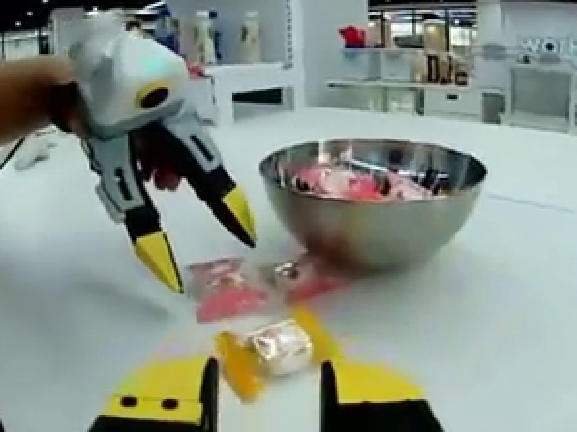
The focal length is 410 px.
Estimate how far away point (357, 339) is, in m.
0.255
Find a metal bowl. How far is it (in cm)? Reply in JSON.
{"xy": [357, 235], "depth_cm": 28.0}
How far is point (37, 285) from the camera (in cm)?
32.6
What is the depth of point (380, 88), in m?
2.829
